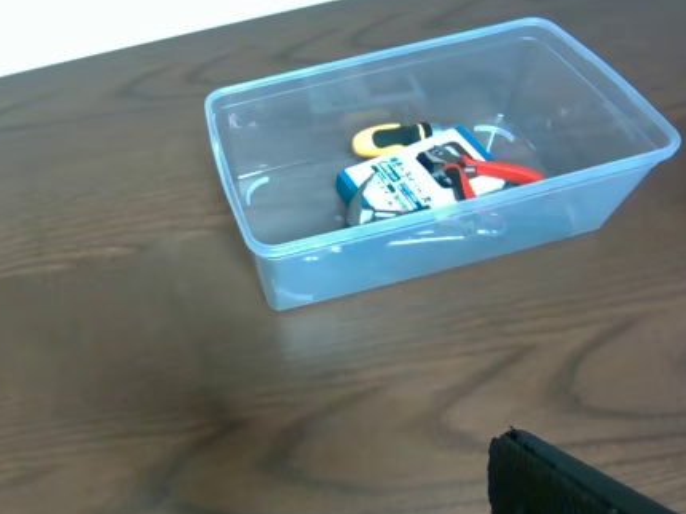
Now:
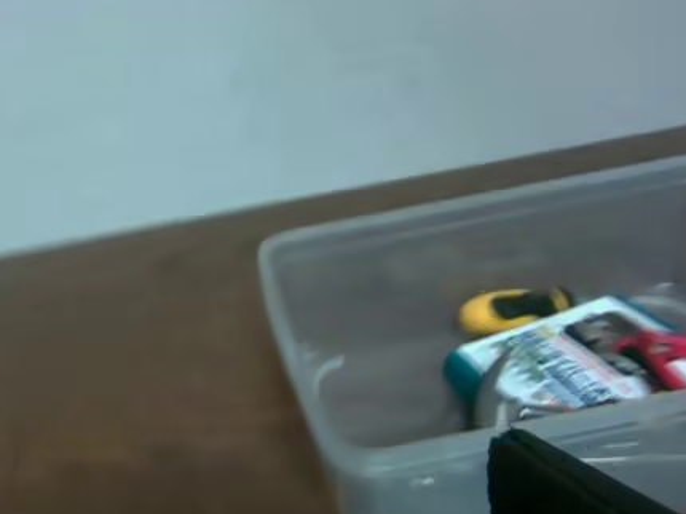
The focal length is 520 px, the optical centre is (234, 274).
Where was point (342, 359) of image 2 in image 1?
[268, 177]
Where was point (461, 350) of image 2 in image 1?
[347, 171]
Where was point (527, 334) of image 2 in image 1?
[392, 159]
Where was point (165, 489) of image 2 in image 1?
[149, 271]
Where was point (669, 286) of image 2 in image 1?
[502, 117]
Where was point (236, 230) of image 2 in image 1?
[182, 57]
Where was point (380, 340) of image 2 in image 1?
[296, 161]
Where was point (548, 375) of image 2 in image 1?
[397, 189]
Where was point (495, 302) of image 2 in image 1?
[376, 134]
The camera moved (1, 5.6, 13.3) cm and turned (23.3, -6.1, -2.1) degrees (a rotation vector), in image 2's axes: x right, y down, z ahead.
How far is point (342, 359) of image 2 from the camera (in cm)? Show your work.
Same point in image 1: (268, 177)
Lens distortion: small
With the camera's turn undone = (268, 177) rotated by (-23.3, 6.1, 2.1) degrees = (325, 394)
Parallax in y = 394 − 359 = 35 px
Pixels from centre = 394 − 274 = 120 px
Depth = (focal length × move down − pixels from centre × move ahead) ÷ parallax = (520 × 5.6 − 120 × 13.3) ÷ 35 = (2912 − 1596) ÷ 35 = 1316 ÷ 35 = 37.6 cm
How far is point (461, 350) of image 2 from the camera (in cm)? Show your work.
Same point in image 1: (347, 171)
Lens distortion: small
With the camera's turn undone = (347, 171) rotated by (-23.3, 6.1, 2.1) degrees = (408, 391)
Parallax in x = 408 − 461 = -53 px
Pixels from centre = 408 − 234 = 174 px
Depth = (focal length × move right − pixels from centre × move ahead) ÷ parallax = (520 × 1 − 174 × 13.3) ÷ (-53) = (520 − 2314.2) ÷ (-53) = -1794.2 ÷ (-53) = 33.9 cm
